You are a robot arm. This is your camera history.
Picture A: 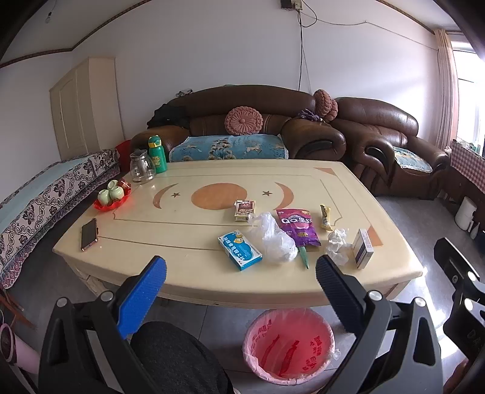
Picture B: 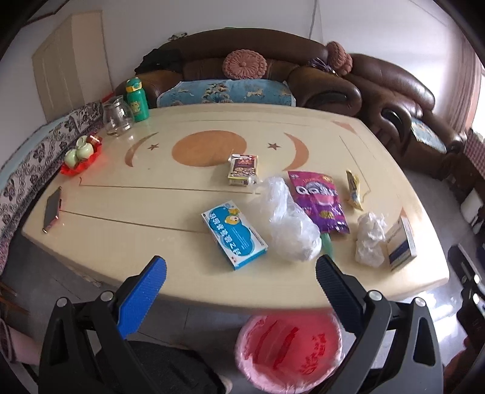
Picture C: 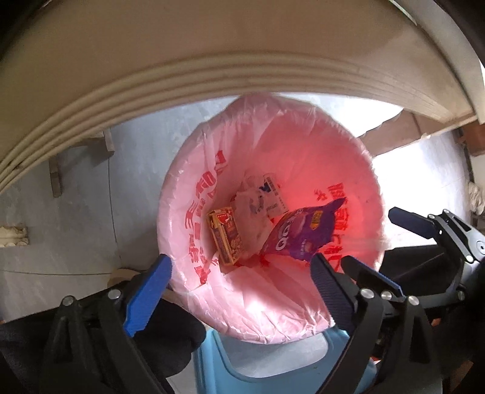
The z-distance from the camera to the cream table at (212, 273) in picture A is 40.5 cm.
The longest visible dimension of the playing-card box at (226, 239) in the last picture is 9.2 cm.
